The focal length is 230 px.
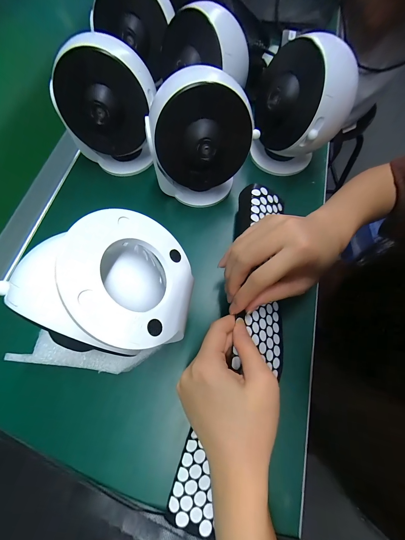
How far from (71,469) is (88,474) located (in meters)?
0.016

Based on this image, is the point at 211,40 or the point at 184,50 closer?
the point at 211,40

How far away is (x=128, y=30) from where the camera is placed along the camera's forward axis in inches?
10.76

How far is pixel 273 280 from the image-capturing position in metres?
0.169

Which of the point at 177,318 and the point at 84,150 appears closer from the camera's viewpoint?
the point at 177,318

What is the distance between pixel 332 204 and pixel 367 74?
630 millimetres

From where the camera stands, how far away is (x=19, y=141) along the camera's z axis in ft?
5.297

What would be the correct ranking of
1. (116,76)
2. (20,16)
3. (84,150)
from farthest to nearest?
1. (20,16)
2. (84,150)
3. (116,76)

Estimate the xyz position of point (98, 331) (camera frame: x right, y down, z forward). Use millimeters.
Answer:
(-51, 30, 111)

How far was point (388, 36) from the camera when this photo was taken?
0.519m

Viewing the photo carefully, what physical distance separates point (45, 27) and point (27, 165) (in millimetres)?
874

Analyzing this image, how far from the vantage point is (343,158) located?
897 mm

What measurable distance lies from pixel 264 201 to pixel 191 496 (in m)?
0.279

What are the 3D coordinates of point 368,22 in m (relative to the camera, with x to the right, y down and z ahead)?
(0.355, -0.528, 0.483)

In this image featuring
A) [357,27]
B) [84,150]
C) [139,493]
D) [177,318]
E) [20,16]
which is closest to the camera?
[177,318]

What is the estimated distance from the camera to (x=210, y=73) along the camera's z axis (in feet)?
0.684

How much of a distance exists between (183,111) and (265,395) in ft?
0.768

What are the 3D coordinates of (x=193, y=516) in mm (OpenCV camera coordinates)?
(-7, 194, 178)

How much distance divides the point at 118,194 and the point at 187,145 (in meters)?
0.141

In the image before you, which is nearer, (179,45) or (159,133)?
(159,133)

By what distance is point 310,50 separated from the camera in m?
0.207

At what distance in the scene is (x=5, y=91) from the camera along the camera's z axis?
4.605ft

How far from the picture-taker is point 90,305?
0.112 m
